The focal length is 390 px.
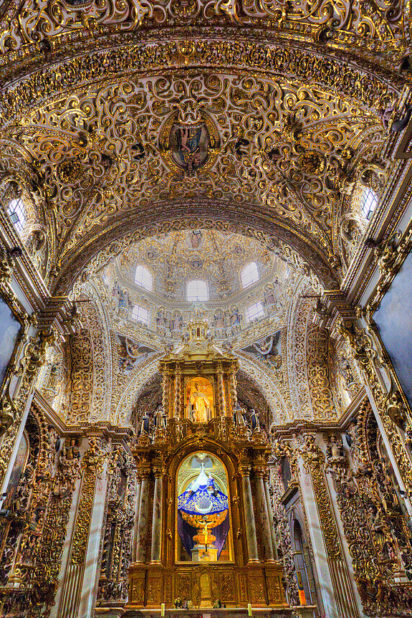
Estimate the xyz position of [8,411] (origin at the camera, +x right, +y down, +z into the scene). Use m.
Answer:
(-4.10, 2.11, 8.13)

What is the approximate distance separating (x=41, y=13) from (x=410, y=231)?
8396 millimetres

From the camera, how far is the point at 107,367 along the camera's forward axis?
17656mm

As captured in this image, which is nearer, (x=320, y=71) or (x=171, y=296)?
(x=320, y=71)

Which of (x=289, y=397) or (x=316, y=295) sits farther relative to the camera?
(x=289, y=397)

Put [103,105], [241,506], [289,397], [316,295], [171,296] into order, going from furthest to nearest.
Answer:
[171,296], [289,397], [241,506], [316,295], [103,105]

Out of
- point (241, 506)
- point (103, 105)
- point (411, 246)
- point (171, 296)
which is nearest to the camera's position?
point (411, 246)

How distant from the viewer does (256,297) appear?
21005mm

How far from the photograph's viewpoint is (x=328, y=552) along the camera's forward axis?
46.7ft

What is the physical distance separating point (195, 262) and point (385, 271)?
51.6 feet

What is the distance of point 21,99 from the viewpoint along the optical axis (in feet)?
25.4

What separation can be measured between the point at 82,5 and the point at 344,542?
17101mm

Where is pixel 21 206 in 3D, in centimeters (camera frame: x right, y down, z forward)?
(-457, -255, 934)

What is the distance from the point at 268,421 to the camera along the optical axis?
21.4 metres

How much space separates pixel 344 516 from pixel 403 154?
1240cm

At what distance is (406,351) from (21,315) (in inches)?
325

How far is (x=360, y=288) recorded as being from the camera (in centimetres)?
965

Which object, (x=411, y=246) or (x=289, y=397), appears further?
(x=289, y=397)

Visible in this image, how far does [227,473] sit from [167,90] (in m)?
13.2

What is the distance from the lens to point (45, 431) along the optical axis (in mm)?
14220

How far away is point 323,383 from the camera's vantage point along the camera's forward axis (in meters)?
17.3

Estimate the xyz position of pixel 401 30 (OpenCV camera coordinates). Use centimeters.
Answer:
(370, -528, 719)

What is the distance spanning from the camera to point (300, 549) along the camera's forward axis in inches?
700
